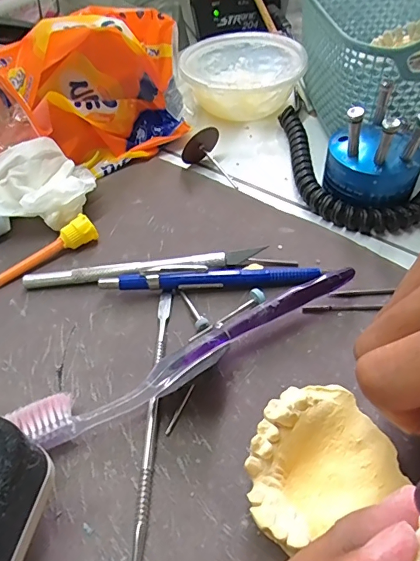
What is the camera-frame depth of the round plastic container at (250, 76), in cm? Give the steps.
Edges: (178, 70), (306, 70)
Actual size parallel to the image plane ≈ 10.8 cm
Size in pixels = 306 − 178 = 128 px
Focal length ≈ 440 px
Distance = focal length × actual size ÷ size in pixels = 440 × 10.8 ÷ 128 = 37.1 cm
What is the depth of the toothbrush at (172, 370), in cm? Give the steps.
Edges: (13, 424), (355, 271)
Actual size parallel to the image plane ≈ 18.0 cm
Size in pixels = √((355 − 13)² + (424 − 271)²) = 375 px
Distance = focal length × actual size ÷ size in pixels = 440 × 18.0 ÷ 375 = 21.1 cm
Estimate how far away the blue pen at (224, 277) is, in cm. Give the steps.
Edges: (97, 284), (321, 274)
Actual size parallel to the image plane ≈ 12.5 cm
Size in pixels = √((321 − 97)² + (284 − 274)²) = 224 px
Distance = focal length × actual size ÷ size in pixels = 440 × 12.5 ÷ 224 = 24.6 cm
